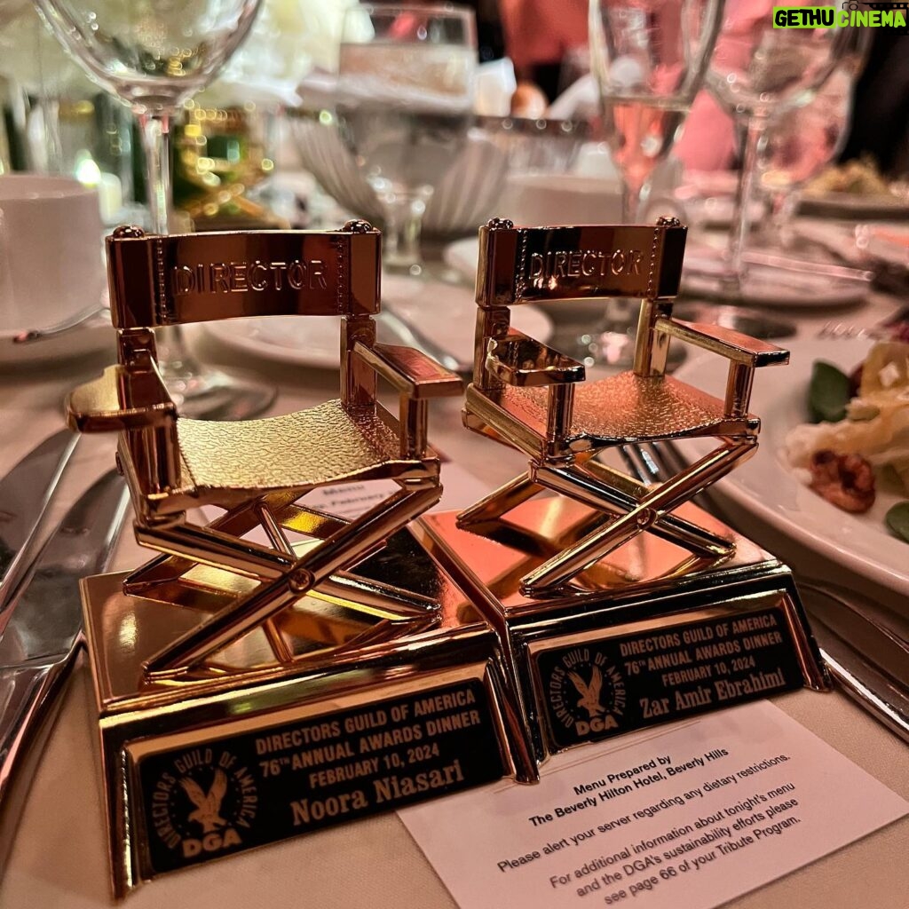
camera-to-silverware at <62, 326> distance (mm) ... 502
